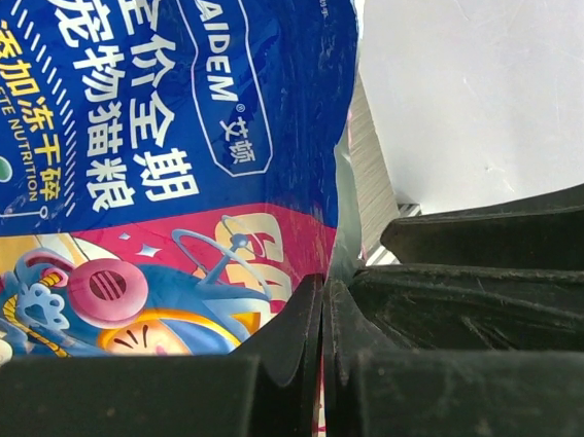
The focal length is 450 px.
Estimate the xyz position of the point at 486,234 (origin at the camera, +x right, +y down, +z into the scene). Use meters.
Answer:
(0.071, 0.006, 0.156)

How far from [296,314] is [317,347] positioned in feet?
0.055

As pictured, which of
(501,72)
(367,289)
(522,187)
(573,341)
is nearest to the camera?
(573,341)

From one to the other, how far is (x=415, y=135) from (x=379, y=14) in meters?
0.180

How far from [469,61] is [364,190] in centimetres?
22.3

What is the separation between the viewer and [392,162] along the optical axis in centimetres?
73.0

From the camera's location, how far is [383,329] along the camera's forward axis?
14.0 cm

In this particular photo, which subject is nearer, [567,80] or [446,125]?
[567,80]

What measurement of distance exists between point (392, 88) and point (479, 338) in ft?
1.944

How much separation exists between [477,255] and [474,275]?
3.8 centimetres

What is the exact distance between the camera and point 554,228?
0.479 ft

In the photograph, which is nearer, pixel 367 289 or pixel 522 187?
pixel 367 289

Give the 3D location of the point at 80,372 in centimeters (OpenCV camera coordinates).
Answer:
(-1.6, 1.2, 3.4)

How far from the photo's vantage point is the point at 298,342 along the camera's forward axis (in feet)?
0.284

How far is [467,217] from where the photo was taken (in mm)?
157

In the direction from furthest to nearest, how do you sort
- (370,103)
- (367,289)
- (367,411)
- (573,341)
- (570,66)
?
(370,103), (570,66), (367,289), (573,341), (367,411)

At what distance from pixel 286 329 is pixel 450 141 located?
614 millimetres

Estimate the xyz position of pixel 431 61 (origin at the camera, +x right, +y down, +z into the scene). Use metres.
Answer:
(0.191, -0.216, 0.600)

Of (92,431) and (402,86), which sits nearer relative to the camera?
(92,431)

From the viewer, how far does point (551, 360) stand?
32 millimetres

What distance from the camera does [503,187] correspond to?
628 millimetres

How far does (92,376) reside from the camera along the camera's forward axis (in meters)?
0.034

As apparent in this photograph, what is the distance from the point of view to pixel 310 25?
12.6 cm
